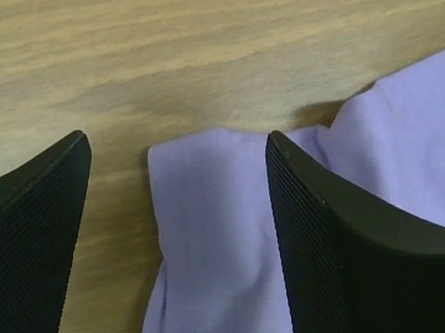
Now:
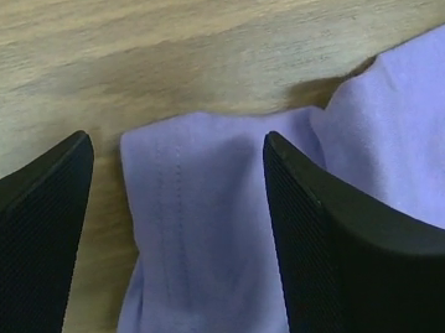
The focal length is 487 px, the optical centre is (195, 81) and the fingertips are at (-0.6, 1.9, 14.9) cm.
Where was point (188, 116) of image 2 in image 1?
[209, 132]
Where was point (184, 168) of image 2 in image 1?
[206, 179]
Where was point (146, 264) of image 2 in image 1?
[170, 268]
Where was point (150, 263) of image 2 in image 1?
[174, 266]
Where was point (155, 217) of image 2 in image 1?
[180, 223]
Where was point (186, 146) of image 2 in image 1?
[207, 159]
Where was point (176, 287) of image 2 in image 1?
[199, 289]
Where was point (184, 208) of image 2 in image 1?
[206, 214]
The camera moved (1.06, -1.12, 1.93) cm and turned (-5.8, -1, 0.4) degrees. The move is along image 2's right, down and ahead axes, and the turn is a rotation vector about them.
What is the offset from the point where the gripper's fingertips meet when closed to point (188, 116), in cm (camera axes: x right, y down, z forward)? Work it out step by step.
Match in image 1: (209, 132)
Lens distortion: small
Without the rotation = (209, 132) rotated by (5.8, 1, -0.4) degrees = (218, 82)
Disparity in y = 82 - 116 = -34 px
Pixels from centre = 82 - 81 = 1 px
Depth = (focal length · move down - pixels from centre · move ahead) / disparity = (487 · (-1.12) - 1 · 1.93) / (-34) = (-545.44 - 1.93) / (-34) = -547.37 / (-34) = 16.1 cm
Right of the camera = (x - centre x) · depth / focal length = (188 - 195) · 16.1 / 487 = -0.2 cm
Down from the camera = (y - centre y) · depth / focal length = (116 - 81) · 16.1 / 487 = 1.2 cm
From the fingertips = (right, down, depth) - fingertips = (-0.2, 1.2, 16.1) - (-0.6, 1.9, 14.9) = (0.4, -0.7, 1.2) cm
Would closing now pinch that exact spot? maybe
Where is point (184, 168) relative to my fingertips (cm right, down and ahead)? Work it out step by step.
Match in image 1: (206, 179)
Lens distortion: small
Without the rotation = (206, 179) rotated by (5.8, 1, -0.4) degrees = (215, 128)
Disparity in y = 128 - 168 = -40 px
Pixels from centre = 128 - 81 = 47 px
Depth = (focal length · move down - pixels from centre · move ahead) / disparity = (487 · (-1.12) - 47 · 1.93) / (-40) = (-545.44 - 90.71) / (-40) = -636.15 / (-40) = 15.9 cm
Right of the camera = (x - centre x) · depth / focal length = (184 - 195) · 15.9 / 487 = -0.4 cm
Down from the camera = (y - centre y) · depth / focal length = (168 - 81) · 15.9 / 487 = 2.8 cm
From the fingertips = (right, down, depth) - fingertips = (-0.4, 2.8, 15.9) - (-0.6, 1.9, 14.9) = (0.2, 0.9, 1.0) cm
Would closing now pinch that exact spot? maybe
